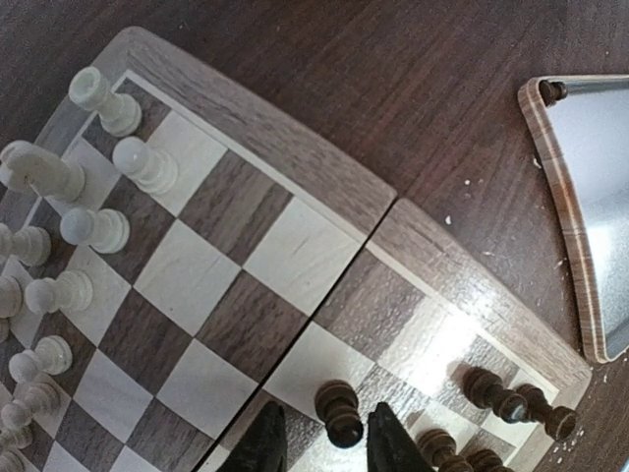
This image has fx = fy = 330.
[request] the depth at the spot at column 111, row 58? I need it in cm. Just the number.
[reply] 10.8
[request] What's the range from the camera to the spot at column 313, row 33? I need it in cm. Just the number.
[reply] 14.2
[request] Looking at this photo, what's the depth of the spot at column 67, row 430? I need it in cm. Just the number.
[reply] 10.0
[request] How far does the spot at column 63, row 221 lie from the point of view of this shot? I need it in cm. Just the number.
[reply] 7.9
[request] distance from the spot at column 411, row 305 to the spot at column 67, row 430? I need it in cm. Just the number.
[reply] 15.7
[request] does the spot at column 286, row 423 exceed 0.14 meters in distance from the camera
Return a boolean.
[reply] false
